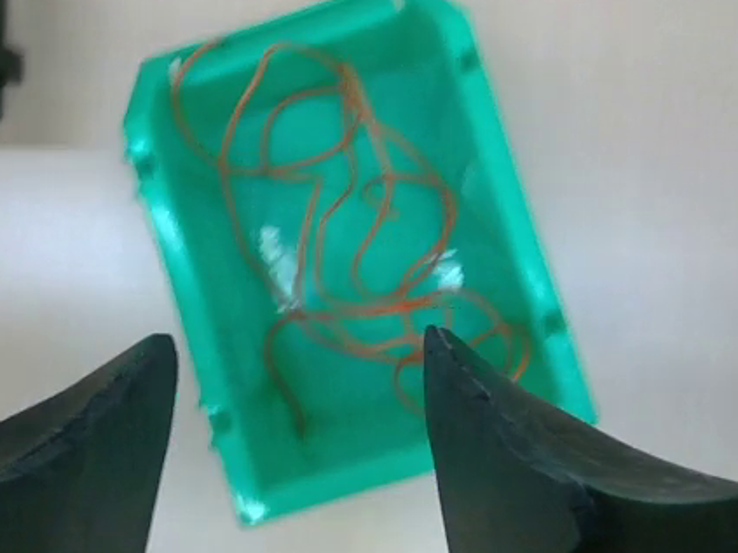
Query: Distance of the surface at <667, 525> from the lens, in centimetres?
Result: 4.8 centimetres
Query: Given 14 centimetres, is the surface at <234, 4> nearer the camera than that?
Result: No
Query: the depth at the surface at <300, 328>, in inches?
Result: 11.8 inches
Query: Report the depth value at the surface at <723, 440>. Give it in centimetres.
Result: 30.2 centimetres
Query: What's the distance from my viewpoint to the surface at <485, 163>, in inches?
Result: 8.9 inches
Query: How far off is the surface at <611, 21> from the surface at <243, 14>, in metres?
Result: 0.162 metres
